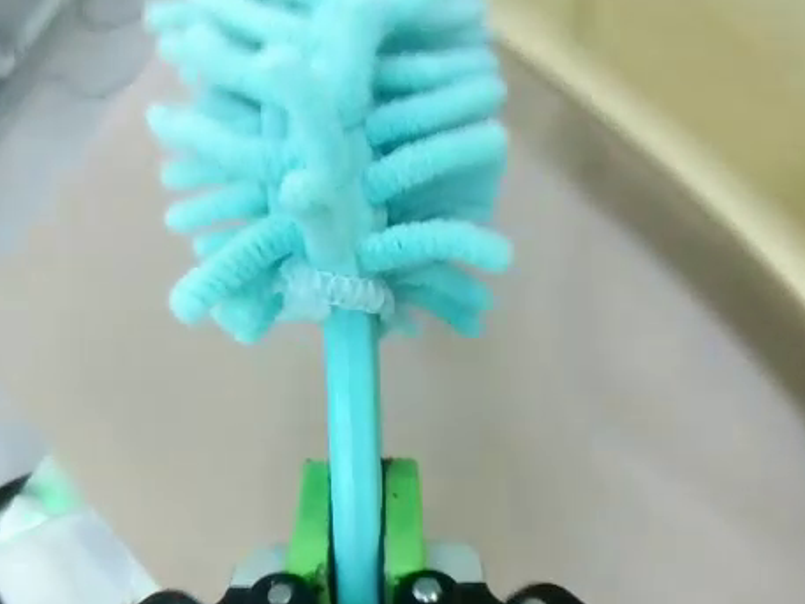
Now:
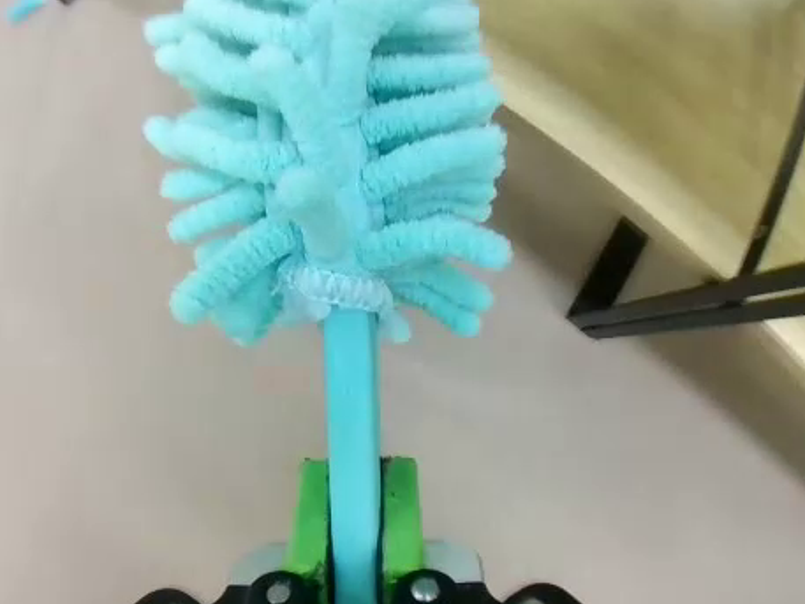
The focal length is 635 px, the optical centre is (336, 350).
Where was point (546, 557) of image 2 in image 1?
out of view
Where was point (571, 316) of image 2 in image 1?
out of view
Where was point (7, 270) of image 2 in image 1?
hidden
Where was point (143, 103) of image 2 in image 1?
[512, 226]
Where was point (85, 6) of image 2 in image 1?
hidden
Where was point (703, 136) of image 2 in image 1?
out of view
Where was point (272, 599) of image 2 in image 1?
on the gripper
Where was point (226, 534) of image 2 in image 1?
out of view
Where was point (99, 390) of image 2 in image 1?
[432, 497]
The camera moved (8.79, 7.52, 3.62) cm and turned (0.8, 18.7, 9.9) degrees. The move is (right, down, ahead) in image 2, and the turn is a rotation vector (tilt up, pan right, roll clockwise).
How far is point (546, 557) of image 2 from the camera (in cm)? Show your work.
Same point in image 1: out of view, so can't triangulate
Depth by eye ≈ 36.7 cm
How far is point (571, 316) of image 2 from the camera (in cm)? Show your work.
Same point in image 1: out of view, so can't triangulate
Depth by eye ≈ 36.7 cm
